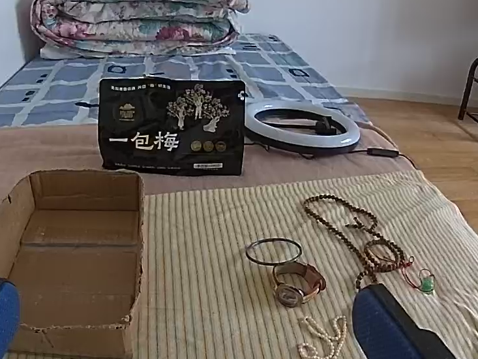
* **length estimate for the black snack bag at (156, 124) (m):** 0.232
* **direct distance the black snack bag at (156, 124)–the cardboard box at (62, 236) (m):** 0.239
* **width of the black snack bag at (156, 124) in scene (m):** 0.150
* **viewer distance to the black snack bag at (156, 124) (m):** 0.639
